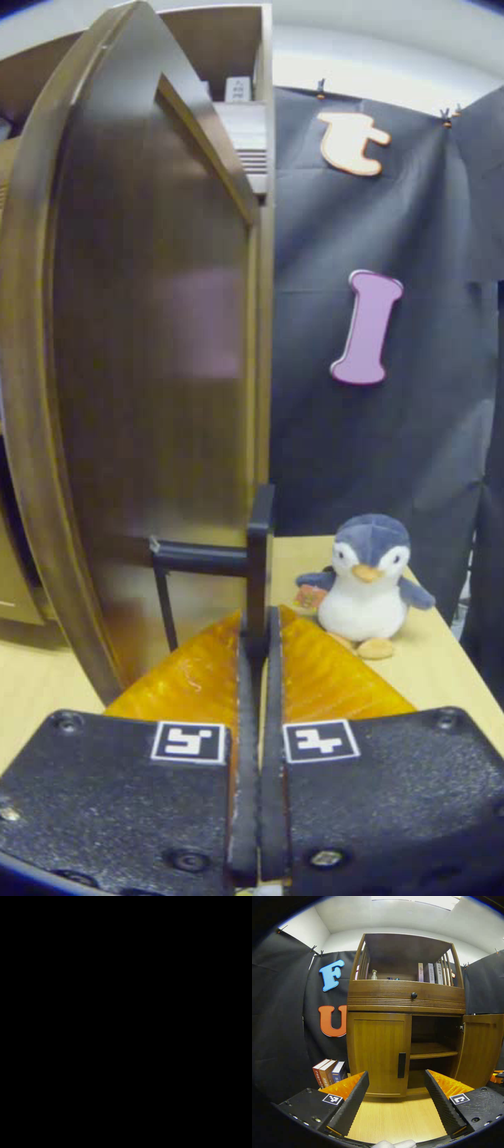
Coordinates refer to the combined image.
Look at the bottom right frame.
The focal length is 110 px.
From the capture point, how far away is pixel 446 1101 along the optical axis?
0.194ft

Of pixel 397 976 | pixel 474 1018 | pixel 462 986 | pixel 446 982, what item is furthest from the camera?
pixel 397 976

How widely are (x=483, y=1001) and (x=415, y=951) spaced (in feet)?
3.045

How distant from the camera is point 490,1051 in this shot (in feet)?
0.728

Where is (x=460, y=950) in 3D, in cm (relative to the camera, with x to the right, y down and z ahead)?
(104.0, -113.3, 90.4)

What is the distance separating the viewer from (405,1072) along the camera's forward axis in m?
0.458

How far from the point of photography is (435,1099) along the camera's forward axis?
0.084m

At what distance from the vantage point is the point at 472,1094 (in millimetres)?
50

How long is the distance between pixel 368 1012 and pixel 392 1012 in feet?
0.324

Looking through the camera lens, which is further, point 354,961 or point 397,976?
point 397,976

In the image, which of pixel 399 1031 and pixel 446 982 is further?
pixel 446 982

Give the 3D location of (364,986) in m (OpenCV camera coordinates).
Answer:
(-0.061, -0.168, 0.453)

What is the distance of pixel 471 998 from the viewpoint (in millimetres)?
828

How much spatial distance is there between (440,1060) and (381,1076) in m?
0.443

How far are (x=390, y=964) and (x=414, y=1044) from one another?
0.718m

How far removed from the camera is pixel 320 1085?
478 mm

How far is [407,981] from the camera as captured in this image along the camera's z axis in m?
0.441
